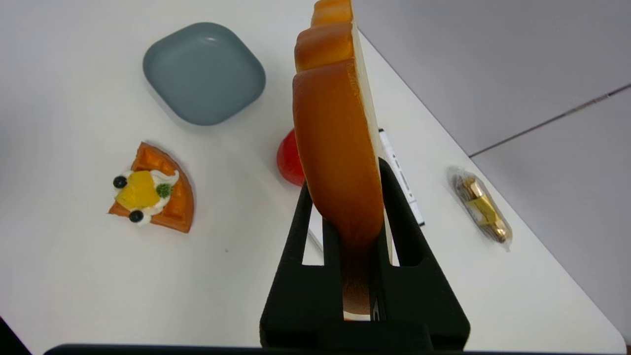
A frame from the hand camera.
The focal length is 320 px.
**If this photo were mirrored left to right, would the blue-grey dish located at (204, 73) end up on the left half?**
No

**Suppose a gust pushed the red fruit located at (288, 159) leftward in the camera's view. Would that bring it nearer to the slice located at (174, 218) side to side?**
Yes

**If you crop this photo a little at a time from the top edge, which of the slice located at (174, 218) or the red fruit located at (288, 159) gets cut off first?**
The red fruit

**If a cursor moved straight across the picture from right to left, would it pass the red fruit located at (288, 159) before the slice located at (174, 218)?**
Yes

